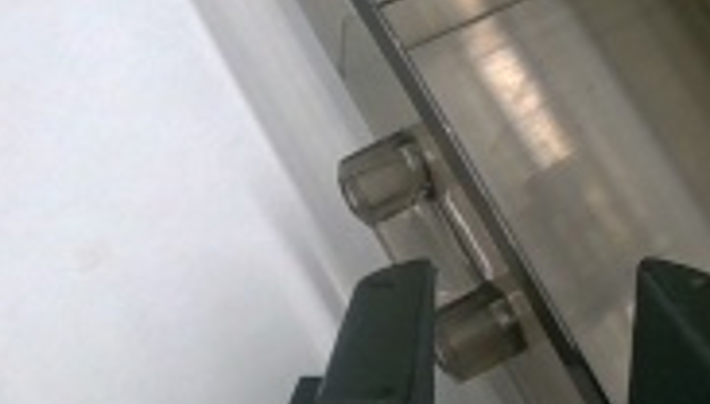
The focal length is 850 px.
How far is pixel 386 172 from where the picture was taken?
0.099 meters

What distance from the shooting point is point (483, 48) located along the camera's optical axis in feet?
0.450

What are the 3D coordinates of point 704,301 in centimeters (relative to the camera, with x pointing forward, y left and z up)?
(8.1, -3.5, -1.0)

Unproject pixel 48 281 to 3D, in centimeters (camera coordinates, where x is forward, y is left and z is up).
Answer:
(13.1, 4.5, -1.2)

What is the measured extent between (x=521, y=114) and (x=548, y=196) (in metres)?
0.015

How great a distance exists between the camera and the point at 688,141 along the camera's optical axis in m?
0.131

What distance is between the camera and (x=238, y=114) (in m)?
0.141

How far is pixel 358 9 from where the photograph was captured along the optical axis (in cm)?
11.9

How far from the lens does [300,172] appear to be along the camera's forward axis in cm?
13.9

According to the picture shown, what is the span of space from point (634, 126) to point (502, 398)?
0.048 m

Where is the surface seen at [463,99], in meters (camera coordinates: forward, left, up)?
(0.130, -0.017, 0.016)

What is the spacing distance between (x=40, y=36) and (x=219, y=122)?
0.103 feet

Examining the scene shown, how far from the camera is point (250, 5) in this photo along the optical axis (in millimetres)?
148

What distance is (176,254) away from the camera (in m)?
0.133

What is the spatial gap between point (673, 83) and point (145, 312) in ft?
0.299

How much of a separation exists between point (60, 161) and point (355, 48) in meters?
0.050

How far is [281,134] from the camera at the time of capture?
14.1cm
